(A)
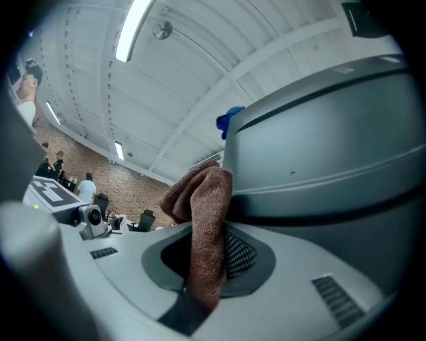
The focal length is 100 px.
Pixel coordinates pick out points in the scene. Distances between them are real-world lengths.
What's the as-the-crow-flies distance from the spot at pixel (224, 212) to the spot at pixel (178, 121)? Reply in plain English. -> Taking depth into account, the spot at pixel (224, 212) and the spot at pixel (178, 121) are 6.6 feet apart.
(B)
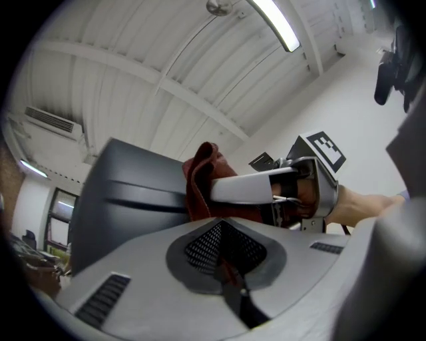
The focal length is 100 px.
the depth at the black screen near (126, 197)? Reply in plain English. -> Measured from the camera, the black screen near (126, 197) is 0.3 feet away.
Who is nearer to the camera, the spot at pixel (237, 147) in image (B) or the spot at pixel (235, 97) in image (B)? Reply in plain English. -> Of the two, the spot at pixel (237, 147) in image (B) and the spot at pixel (235, 97) in image (B), the one nearest the camera is the spot at pixel (235, 97) in image (B).
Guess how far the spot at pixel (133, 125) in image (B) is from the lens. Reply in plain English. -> Looking through the camera, the spot at pixel (133, 125) in image (B) is about 3.6 feet away.
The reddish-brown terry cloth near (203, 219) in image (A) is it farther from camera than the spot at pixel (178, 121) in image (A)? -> No.
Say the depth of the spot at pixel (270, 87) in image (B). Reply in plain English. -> The z-distance from the camera to the spot at pixel (270, 87) in image (B) is 3.6 feet.
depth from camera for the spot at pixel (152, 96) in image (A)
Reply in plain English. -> The camera's distance to the spot at pixel (152, 96) in image (A) comes out to 4.2 feet.
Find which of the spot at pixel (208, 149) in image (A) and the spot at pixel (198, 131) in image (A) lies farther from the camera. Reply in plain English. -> Depth comparison of the spot at pixel (208, 149) in image (A) and the spot at pixel (198, 131) in image (A): the farther is the spot at pixel (208, 149) in image (A).
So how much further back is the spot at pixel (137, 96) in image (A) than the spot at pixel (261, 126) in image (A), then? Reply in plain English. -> The distance from the camera to the spot at pixel (137, 96) in image (A) exceeds that to the spot at pixel (261, 126) in image (A) by 3.6 feet.
